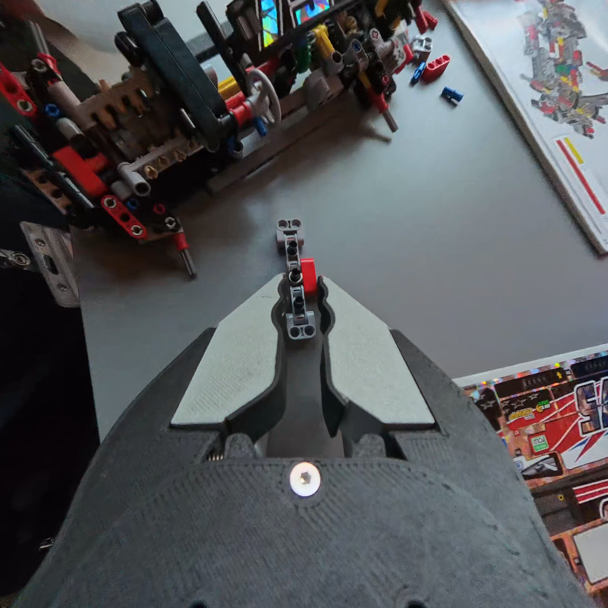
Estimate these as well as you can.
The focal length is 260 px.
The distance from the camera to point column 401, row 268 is 16 centimetres.
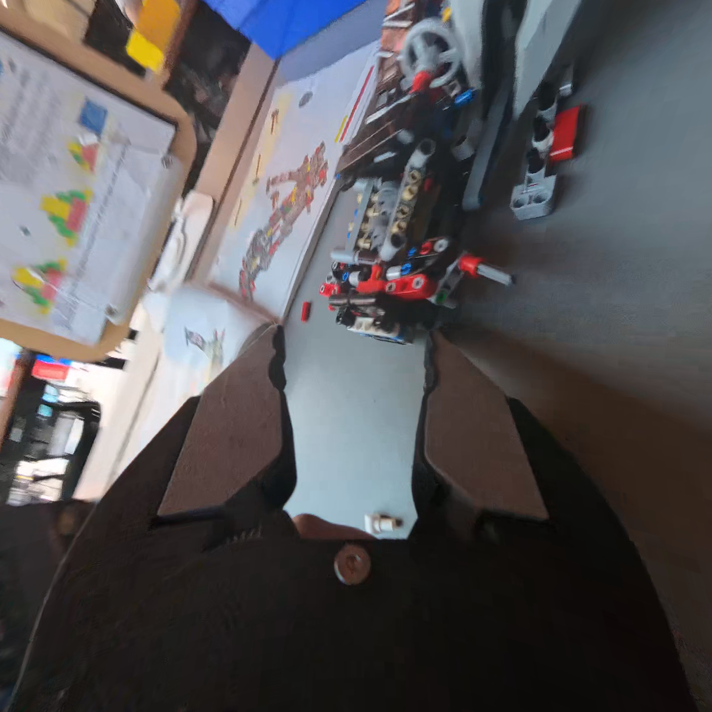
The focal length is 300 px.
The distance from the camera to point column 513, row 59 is 13 centimetres.
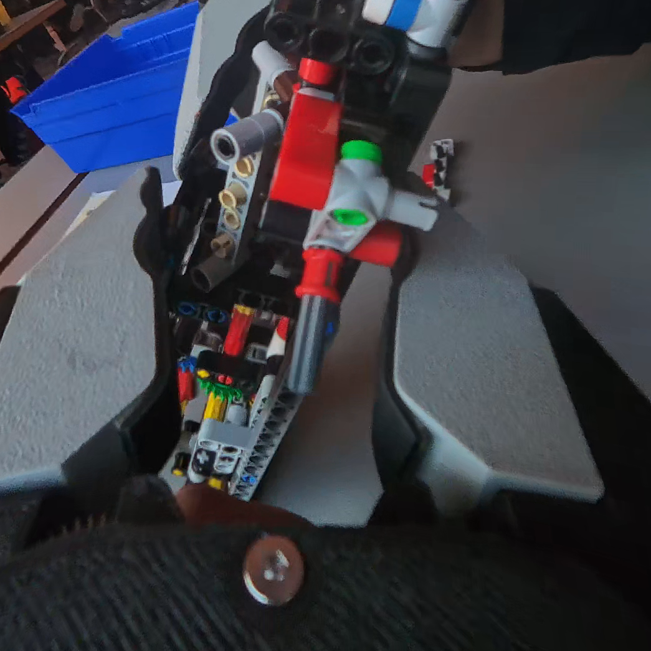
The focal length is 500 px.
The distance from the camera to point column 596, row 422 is 8 centimetres.
